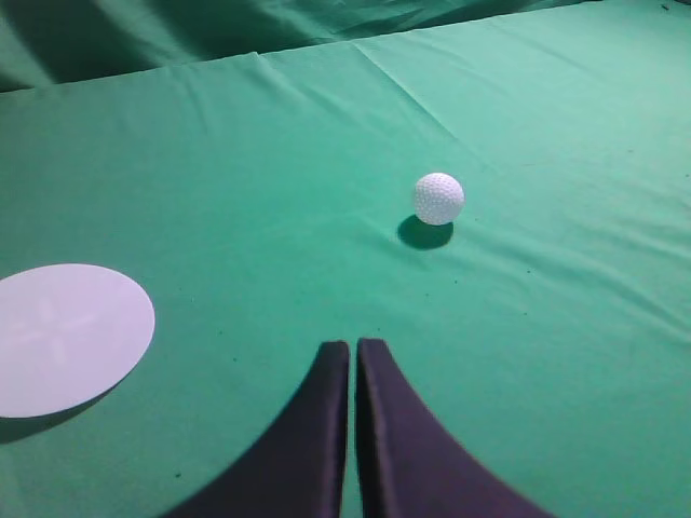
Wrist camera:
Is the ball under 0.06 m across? yes
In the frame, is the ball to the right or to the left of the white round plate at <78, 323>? right
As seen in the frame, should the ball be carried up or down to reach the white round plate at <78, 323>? down
